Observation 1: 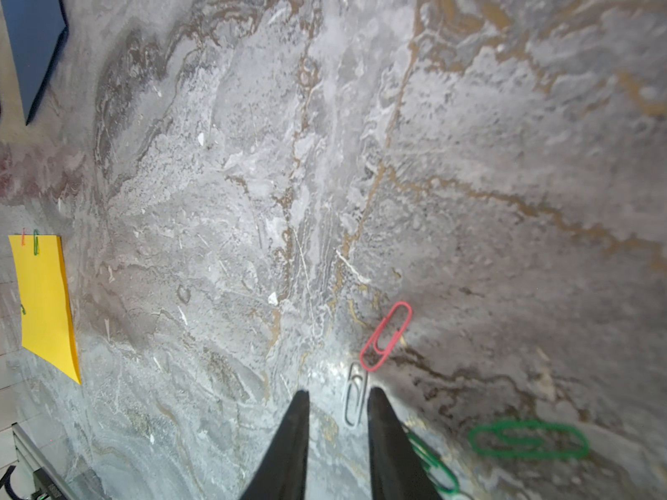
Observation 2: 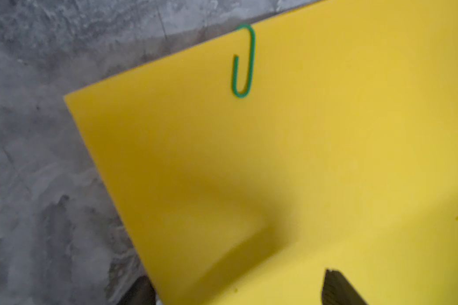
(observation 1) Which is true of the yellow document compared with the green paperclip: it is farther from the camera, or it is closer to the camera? farther
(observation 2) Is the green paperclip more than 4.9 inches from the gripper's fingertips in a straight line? Nope.
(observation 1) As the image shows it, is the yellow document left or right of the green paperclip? left
